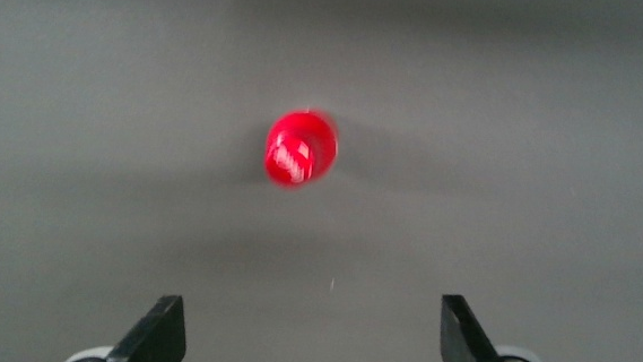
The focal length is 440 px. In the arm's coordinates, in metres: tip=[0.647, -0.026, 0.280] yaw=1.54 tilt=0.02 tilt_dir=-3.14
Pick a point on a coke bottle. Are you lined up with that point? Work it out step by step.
Coke bottle: at (300, 149)
Going straight down, the gripper lands at: (326, 177)
Error right in the picture ≈ -0.012 m
Error up in the picture ≈ 0.043 m
Picture right, in the arm's axes = (cos(yaw), sin(yaw)) = (cos(1.54), sin(1.54)) = (0.031, 1.000)
Picture up, in the arm's axes = (-sin(yaw), cos(yaw)) = (-1.000, 0.031)
Move = error right · picture right + error up · picture up = -0.012 · (0.031, 1.000) + 0.043 · (-1.000, 0.031) = (-0.043, -0.011) m
Target = tip + move = (0.647, -0.026) + (-0.043, -0.011) = (0.604, -0.037) m
Length of the move = √((-0.043)² + (-0.011)²) = 0.044 m
Lined up (within 0.02 m)? 0.044 ≥ 0.02, so no
